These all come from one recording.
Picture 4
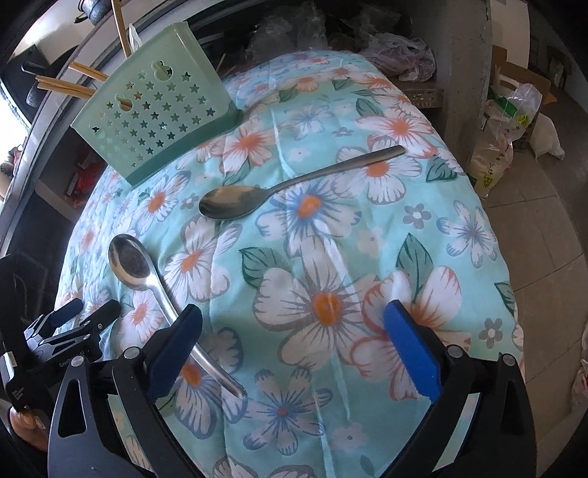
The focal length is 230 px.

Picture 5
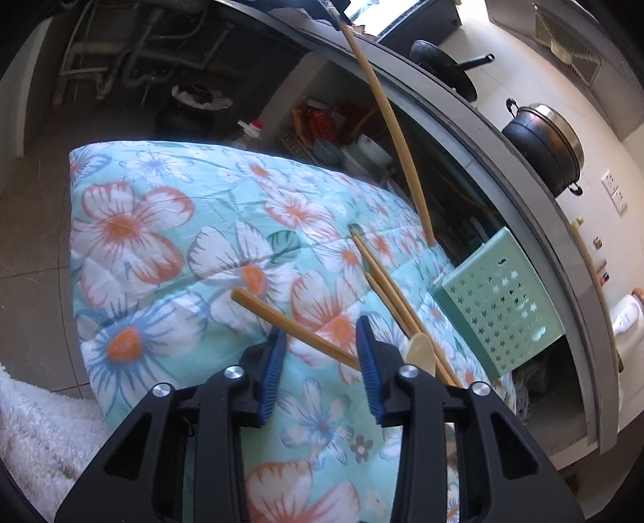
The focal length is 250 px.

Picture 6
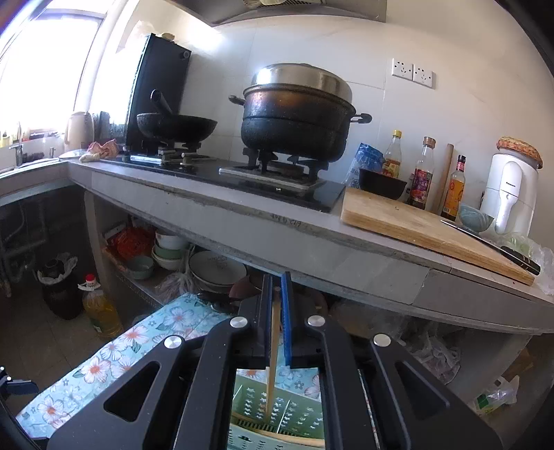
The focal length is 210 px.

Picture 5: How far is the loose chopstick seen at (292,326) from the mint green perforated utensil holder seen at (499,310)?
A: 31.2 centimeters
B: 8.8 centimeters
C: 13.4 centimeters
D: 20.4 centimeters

A

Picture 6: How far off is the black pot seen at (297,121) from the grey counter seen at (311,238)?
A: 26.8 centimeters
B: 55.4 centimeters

A

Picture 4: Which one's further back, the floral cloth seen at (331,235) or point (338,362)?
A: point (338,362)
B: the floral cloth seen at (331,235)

B

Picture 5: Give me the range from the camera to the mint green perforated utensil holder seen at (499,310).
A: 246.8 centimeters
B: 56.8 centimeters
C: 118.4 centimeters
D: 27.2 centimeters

D

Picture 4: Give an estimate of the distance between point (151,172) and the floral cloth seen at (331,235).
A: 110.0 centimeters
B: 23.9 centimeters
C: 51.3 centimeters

B

